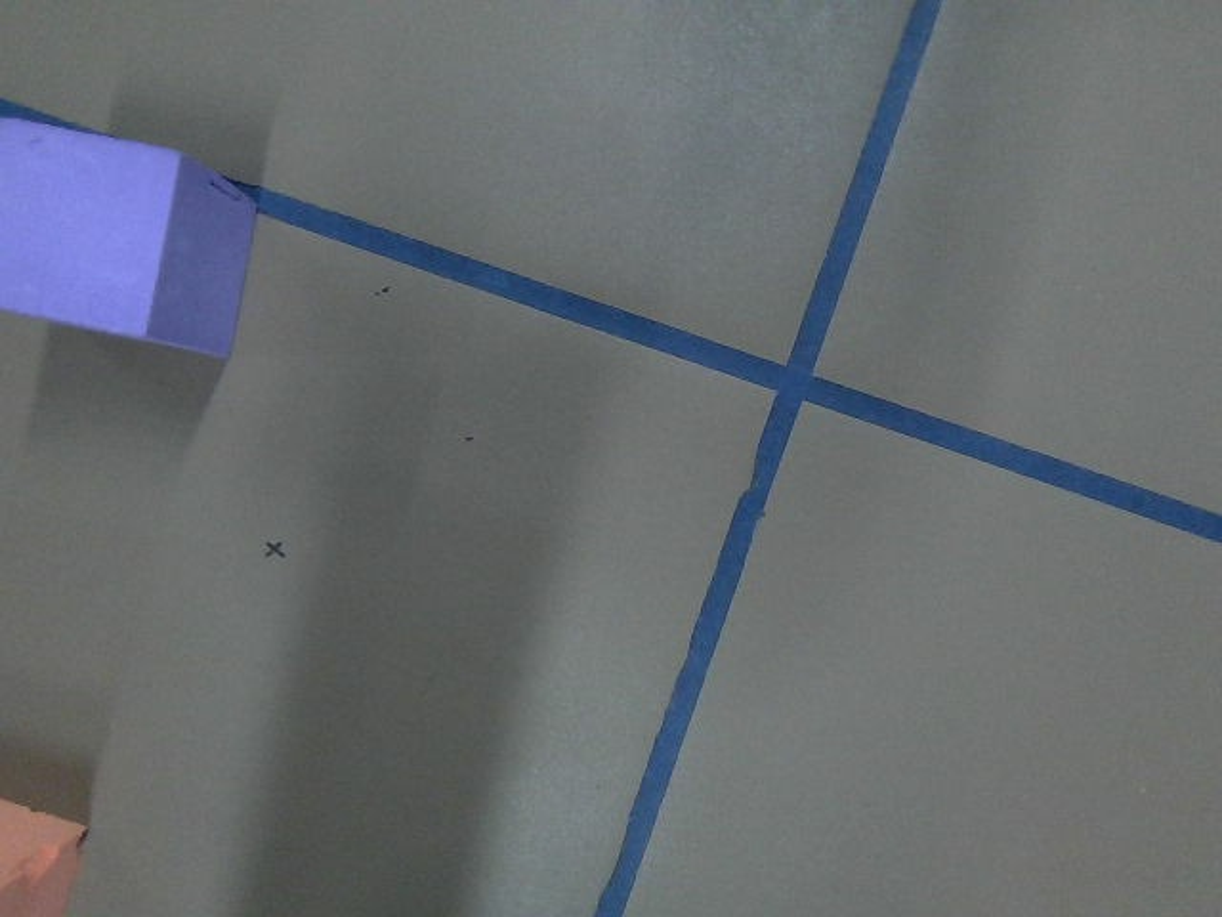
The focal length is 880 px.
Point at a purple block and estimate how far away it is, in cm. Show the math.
Position in the image: (115, 241)
Opposite edges: (95, 329), (135, 142)
Size in the image = √((135 - 95)² + (329 - 142)²) = 191 px
Actual size ≈ 5.9 cm
Depth = focal length × actual size / size in the image = 880 × 5.9 / 191 = 27.2 cm
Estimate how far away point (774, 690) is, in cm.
33.3
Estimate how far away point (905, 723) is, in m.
0.333
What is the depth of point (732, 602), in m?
0.333
